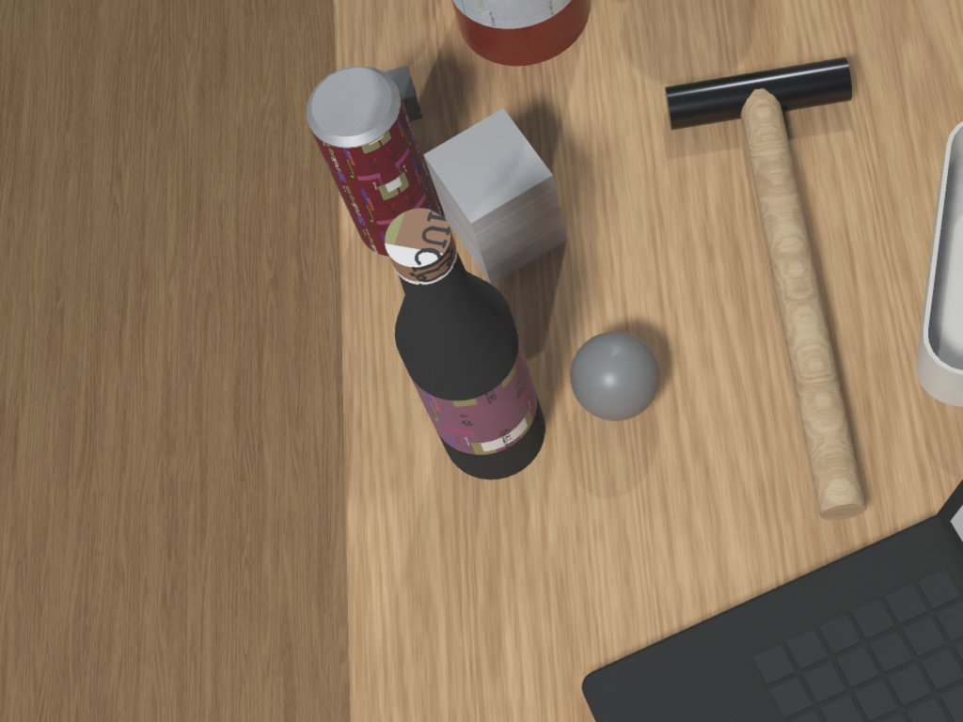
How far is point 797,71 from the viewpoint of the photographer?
940mm

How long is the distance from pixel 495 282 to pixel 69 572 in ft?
3.297

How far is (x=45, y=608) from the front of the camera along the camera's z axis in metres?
1.761

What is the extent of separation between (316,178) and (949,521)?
1.257 m

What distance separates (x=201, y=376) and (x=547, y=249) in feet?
3.248

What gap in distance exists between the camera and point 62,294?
1935 mm

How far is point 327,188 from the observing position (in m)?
1.939

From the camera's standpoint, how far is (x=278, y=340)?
6.100 feet

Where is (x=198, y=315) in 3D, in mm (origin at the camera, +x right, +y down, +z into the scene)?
(-344, -56, 1891)

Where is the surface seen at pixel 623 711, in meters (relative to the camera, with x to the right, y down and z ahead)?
(0.074, 0.183, 0.810)

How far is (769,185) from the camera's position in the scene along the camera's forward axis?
2.994 feet

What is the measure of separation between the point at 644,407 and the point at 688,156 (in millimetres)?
181

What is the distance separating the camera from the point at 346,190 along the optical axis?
2.927ft

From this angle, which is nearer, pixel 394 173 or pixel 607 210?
pixel 394 173

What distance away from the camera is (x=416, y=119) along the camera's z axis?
39.37 inches

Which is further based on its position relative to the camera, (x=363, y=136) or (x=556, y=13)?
(x=556, y=13)

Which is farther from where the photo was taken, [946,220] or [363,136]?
[946,220]
